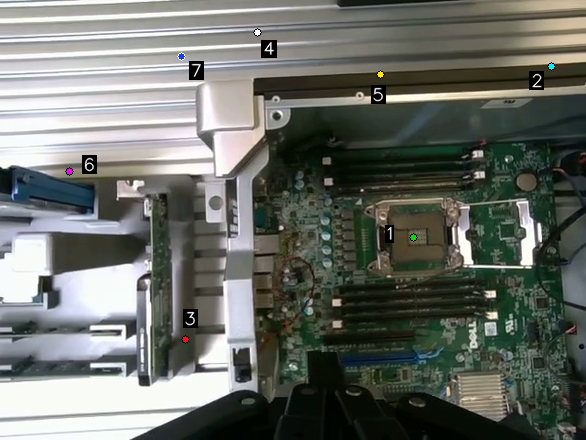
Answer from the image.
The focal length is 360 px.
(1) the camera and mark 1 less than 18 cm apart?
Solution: nope
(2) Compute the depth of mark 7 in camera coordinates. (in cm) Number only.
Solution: 39.2
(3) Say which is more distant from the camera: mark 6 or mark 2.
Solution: mark 6
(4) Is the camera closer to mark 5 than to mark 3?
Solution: yep
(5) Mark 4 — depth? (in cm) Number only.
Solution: 39.0
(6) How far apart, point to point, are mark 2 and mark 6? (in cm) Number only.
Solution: 43.6
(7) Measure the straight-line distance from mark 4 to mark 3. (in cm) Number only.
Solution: 33.6
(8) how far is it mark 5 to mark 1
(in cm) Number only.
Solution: 18.9
